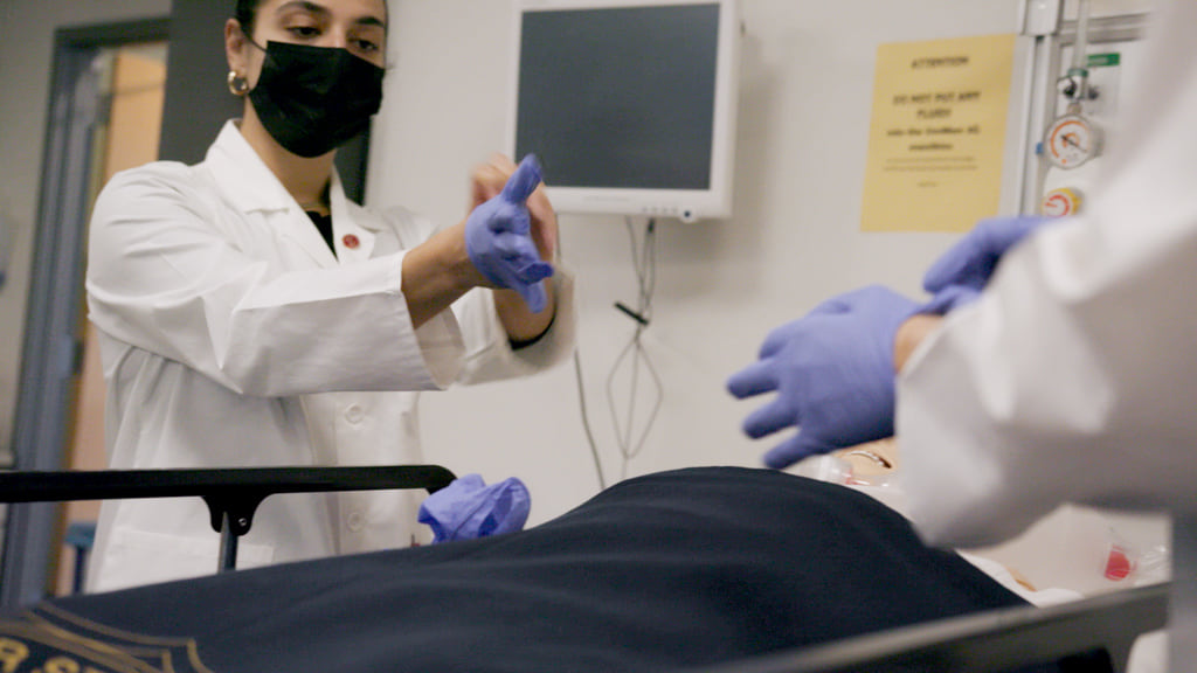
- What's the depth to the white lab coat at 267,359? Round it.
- I'd say 132 cm.
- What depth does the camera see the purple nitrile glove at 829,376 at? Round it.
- The purple nitrile glove at 829,376 sits about 94 cm away.
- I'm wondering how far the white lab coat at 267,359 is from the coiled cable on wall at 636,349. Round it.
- Just about 89 cm.
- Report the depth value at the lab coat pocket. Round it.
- The camera is 141 cm from the lab coat pocket.
